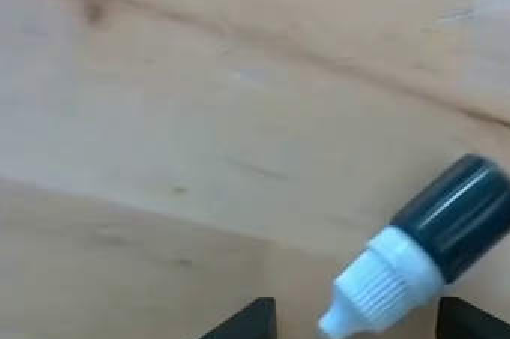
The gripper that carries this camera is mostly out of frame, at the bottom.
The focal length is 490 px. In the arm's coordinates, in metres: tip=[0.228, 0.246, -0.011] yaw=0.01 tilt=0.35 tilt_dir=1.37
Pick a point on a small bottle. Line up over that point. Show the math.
Small bottle: at (437, 243)
Spot straight below the gripper: (369, 322)
Gap right in the image ≈ 0.012 m
Gap up in the image ≈ 0.018 m
Image right, in the arm's axes = (cos(yaw), sin(yaw)) = (cos(0.01), sin(0.01)) = (1.000, 0.010)
Image up, in the arm's axes = (-sin(yaw), cos(yaw)) = (-0.010, 1.000)
Move = gap right × image right + gap up × image up = 0.012 × (1.000, 0.010) + 0.018 × (-0.010, 1.000) = (0.012, 0.018) m
Goal = tip + move = (0.228, 0.246) + (0.012, 0.018) = (0.240, 0.264) m
Length of the move = √(0.012² + 0.018²) = 0.022 m
Lined up to begin with (within 0.02 m)? 0.022 ≥ 0.02, so no
